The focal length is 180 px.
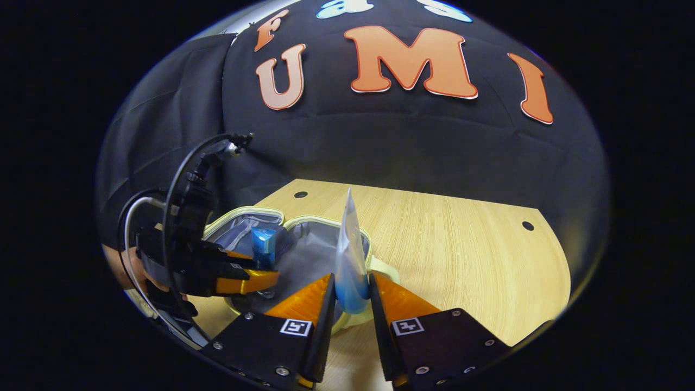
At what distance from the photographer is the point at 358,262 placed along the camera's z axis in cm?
11.7

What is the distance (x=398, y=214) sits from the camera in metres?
0.501

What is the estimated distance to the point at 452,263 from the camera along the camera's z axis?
31.0cm

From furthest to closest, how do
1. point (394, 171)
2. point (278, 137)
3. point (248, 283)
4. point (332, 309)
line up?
point (278, 137) > point (394, 171) > point (248, 283) > point (332, 309)

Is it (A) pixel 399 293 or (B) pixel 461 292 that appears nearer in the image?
(A) pixel 399 293

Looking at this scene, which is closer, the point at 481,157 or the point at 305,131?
the point at 481,157

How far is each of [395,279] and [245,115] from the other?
0.919 m

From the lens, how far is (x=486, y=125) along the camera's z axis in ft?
1.094

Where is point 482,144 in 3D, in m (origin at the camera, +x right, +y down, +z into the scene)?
(0.386, -0.186, 0.378)

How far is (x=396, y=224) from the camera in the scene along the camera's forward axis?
1.517 ft

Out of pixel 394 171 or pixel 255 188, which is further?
pixel 255 188

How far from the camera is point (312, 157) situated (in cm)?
66.6

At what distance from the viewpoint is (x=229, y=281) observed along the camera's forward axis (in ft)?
0.450

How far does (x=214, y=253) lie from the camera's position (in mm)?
175

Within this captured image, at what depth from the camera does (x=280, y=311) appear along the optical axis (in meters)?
0.078

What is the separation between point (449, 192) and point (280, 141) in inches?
27.66

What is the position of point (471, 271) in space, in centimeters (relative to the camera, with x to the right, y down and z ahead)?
(25.7, 17.2, 27.6)

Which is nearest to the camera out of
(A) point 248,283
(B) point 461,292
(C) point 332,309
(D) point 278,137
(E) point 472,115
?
(C) point 332,309

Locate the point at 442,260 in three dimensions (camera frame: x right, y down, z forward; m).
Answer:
(0.201, 0.149, 0.324)

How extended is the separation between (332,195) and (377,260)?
39.0cm

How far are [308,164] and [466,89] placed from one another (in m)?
0.655

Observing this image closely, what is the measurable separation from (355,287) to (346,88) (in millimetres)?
563

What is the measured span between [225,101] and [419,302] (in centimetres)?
113.1
